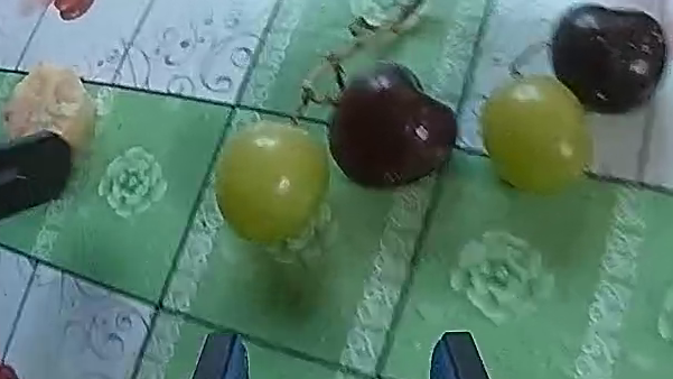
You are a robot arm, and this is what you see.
Prompt: To start with the leftmost of the two items in the image, which should the arm pick up, the dark red cherry at [392, 127] or the green grape at [272, 183]?
Response: the green grape

Prompt: Approaching the dark red cherry at [392, 127] to sweep it over to the green grape at [272, 183]: come at it from the right or left, in camera terms?
Response: right

